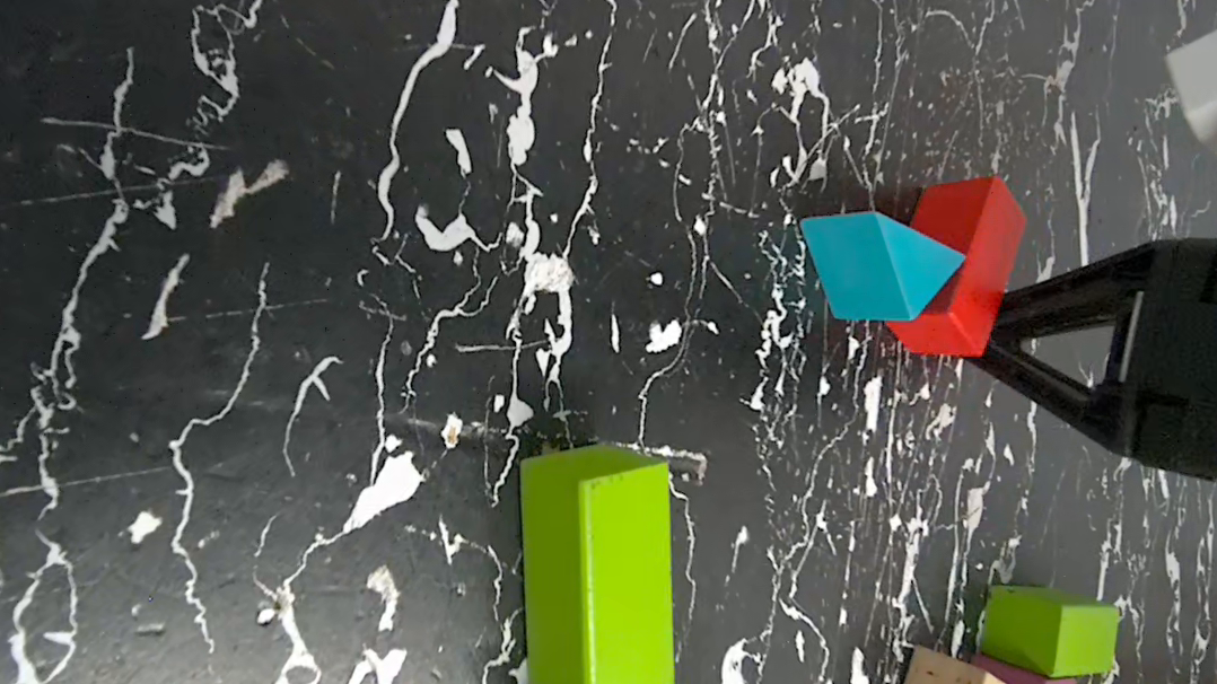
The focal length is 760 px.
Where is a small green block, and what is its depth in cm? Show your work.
Position in the image: (1051, 633)
Edges: (986, 615), (1114, 651)
Apparent span = √((1114 - 986)² + (651 - 615)²) = 133 px
Actual span ≈ 6.1 cm
Depth = focal length × actual span / apparent span = 760 × 6.1 / 133 = 34.9 cm
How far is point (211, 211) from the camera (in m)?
0.164
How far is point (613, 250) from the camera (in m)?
0.222
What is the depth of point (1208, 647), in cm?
49.4
